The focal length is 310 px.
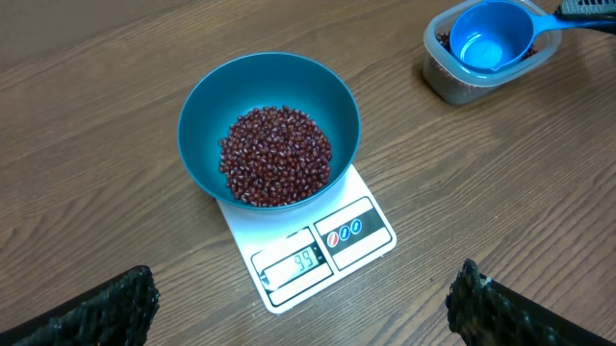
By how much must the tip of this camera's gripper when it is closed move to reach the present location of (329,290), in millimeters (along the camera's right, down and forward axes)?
(22, 89, 231)

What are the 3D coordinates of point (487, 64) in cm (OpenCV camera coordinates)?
(21.9, -13.4, 38.1)

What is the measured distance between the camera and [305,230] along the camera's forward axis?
0.331 m

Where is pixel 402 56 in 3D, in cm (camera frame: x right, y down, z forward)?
(13.9, -17.4, 46.1)

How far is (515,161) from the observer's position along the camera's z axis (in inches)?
15.41

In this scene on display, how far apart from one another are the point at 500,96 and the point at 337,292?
1.147 ft

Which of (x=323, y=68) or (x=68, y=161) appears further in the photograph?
(x=68, y=161)

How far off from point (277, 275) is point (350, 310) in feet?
0.274

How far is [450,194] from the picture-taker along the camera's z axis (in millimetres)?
373

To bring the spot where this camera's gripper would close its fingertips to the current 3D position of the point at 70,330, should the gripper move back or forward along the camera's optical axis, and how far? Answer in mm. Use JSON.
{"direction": "back", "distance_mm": 32}

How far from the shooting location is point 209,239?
0.346 metres

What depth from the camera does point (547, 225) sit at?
1.177ft

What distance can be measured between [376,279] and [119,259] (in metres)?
0.278

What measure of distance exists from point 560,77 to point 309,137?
1.288 feet

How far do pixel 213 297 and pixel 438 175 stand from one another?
0.293 metres

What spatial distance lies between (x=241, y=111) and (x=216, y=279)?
0.616 ft

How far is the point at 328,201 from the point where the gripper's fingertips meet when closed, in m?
0.249

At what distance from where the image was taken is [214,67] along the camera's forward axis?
1.468 feet

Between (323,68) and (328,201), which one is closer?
(323,68)

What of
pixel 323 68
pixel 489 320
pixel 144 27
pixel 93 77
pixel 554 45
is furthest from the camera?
pixel 144 27

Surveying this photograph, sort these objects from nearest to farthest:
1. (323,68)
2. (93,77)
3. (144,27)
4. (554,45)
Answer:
1. (323,68)
2. (554,45)
3. (93,77)
4. (144,27)

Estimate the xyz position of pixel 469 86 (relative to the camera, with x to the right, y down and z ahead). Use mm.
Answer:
(190, -103, 369)

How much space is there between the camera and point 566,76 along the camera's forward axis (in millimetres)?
449

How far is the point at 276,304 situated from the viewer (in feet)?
1.006

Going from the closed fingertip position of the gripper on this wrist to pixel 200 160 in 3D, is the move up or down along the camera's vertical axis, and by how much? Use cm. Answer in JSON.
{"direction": "up", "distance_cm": 4.7}

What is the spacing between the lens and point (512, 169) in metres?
0.387

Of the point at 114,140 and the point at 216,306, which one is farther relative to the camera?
the point at 114,140
